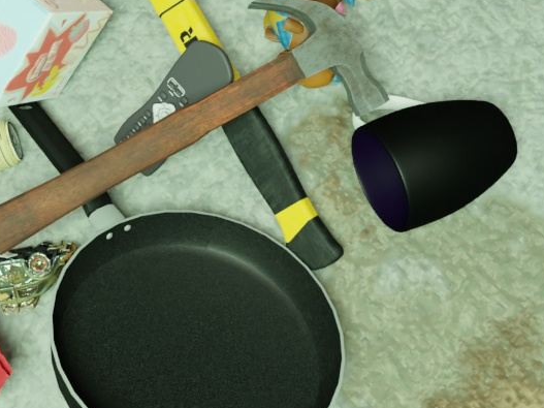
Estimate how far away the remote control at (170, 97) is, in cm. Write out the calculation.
Opposite edges: (115, 137), (234, 71)
Real size across the line of sight ~ 10.6 cm
Size in pixels = sqrt((234 - 115)**2 + (137 - 71)**2) = 136 px
Focal length ~ 950 px
Distance = focal length * real size / size in pixels = 950 * 10.6 / 136 = 74.0 cm
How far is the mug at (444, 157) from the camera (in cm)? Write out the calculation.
Opposite edges: (361, 187), (509, 122)
Real size across the line of sight ~ 12.1 cm
Size in pixels = sqrt((509 - 361)**2 + (187 - 122)**2) = 162 px
Distance = focal length * real size / size in pixels = 950 * 12.1 / 162 = 71.0 cm
